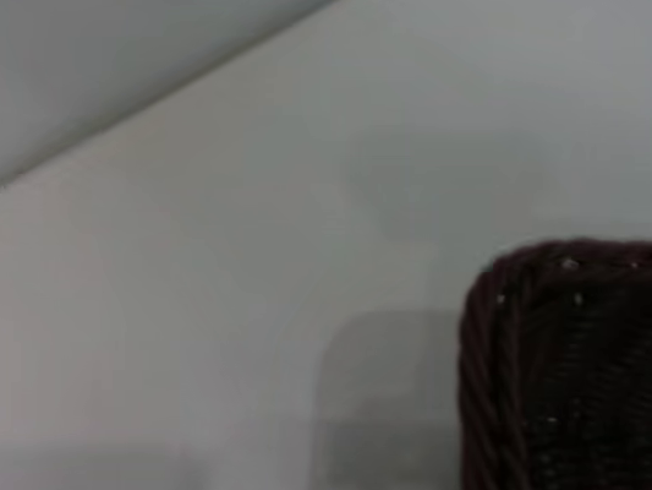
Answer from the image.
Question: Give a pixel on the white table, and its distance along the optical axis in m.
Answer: (251, 265), 0.341 m

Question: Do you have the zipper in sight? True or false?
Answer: False

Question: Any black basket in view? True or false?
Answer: True

